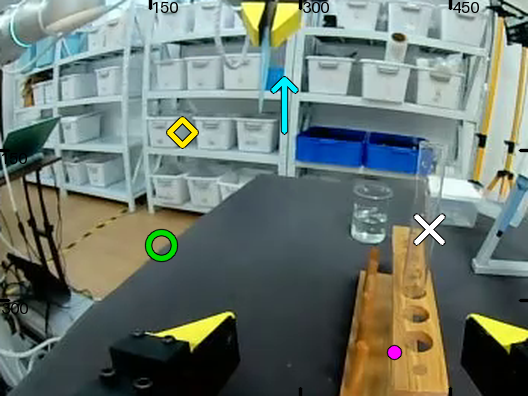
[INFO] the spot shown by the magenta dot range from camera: 0.17 meters
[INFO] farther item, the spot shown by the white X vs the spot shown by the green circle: The spot shown by the green circle
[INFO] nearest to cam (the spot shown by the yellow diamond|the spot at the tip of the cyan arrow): The spot at the tip of the cyan arrow
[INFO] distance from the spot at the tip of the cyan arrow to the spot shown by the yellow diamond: 0.90 meters
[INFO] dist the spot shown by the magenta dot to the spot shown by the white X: 0.09 meters
